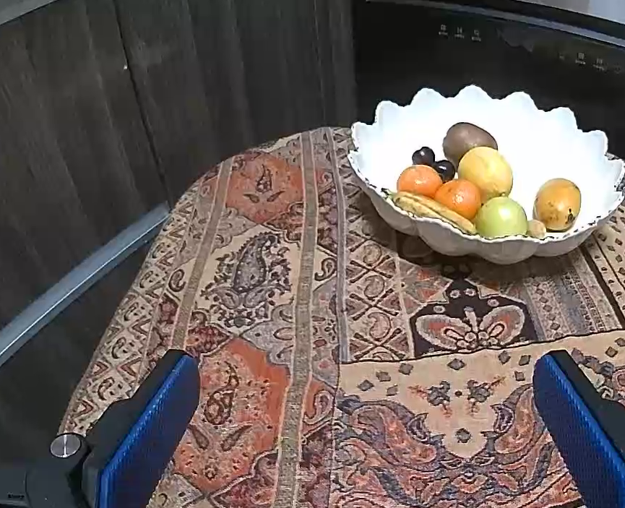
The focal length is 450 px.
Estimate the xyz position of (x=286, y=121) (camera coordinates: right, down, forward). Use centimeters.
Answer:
(-4.8, -22.9, 74.9)

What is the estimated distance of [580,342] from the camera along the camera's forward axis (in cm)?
30.3

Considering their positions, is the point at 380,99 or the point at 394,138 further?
the point at 380,99

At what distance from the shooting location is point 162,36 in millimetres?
489

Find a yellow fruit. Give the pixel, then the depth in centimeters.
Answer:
(485,173), 40.2 centimeters

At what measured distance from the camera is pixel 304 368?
1.068 feet

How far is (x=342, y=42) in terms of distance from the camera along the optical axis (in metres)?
0.733

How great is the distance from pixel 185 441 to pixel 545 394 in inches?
10.02

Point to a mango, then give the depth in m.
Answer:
(558,204), 0.372 m

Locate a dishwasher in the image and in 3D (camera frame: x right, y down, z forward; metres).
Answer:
(531,52), at (0.310, -0.291, 0.536)

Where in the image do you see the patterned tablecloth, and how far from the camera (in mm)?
(372, 392), 305 mm

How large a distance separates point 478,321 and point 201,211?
321 mm

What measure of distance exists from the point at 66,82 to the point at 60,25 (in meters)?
0.065

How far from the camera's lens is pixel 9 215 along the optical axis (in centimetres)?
41.7

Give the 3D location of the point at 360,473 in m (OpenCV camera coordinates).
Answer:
(0.028, 0.141, 0.258)

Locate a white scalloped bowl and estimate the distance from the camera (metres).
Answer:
(553, 146), 0.451 metres

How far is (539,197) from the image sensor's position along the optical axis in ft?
1.298

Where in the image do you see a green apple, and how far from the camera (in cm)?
(500,218), 36.4 cm

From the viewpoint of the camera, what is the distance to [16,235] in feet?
1.422

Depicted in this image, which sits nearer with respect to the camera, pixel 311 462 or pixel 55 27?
pixel 311 462

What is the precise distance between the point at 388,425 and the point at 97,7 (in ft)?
1.659

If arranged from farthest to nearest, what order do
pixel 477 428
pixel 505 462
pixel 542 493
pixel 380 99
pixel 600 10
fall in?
pixel 380 99, pixel 600 10, pixel 477 428, pixel 505 462, pixel 542 493

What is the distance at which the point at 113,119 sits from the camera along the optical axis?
487 millimetres
